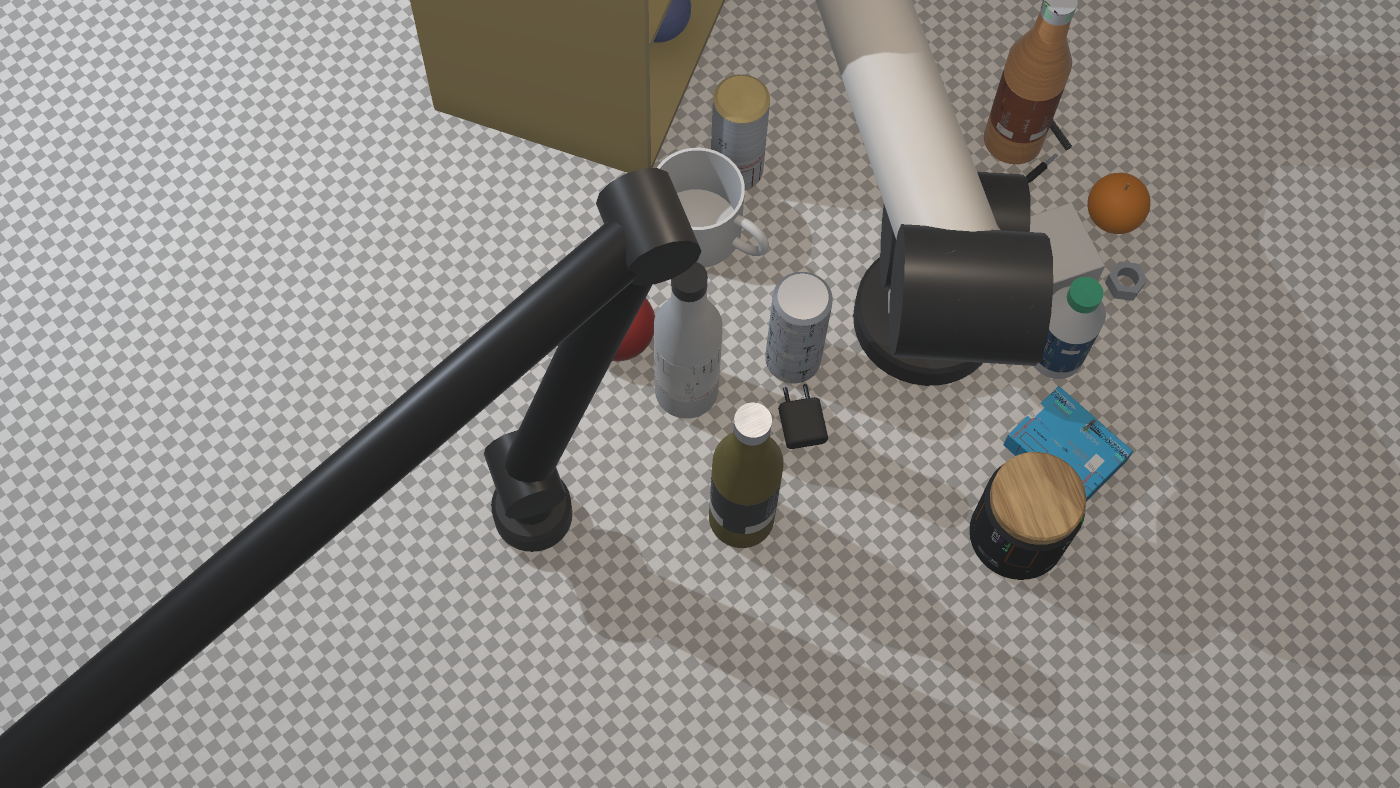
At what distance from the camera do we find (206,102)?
69.30 inches

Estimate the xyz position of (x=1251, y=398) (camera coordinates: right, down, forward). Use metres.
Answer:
(0.521, 0.004, 1.651)

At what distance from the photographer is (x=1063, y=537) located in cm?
148.6

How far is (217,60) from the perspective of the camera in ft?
5.841

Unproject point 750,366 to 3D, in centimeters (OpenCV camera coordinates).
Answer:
(4.8, -2.6, 165.5)

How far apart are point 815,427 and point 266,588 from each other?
635mm

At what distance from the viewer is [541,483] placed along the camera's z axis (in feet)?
4.798

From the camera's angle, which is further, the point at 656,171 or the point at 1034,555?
the point at 1034,555

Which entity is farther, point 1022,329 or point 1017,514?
point 1017,514

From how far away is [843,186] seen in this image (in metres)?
1.734

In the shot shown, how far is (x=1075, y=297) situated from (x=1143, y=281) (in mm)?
168

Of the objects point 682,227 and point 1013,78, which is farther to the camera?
point 1013,78

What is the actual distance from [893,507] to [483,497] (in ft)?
1.232

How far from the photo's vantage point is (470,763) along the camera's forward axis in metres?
1.501

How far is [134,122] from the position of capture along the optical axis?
1.749 metres

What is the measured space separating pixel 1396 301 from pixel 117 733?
1.253 metres

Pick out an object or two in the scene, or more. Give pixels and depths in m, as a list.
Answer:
- plug (802, 421): 1.613 m

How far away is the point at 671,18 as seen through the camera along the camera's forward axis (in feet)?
5.698
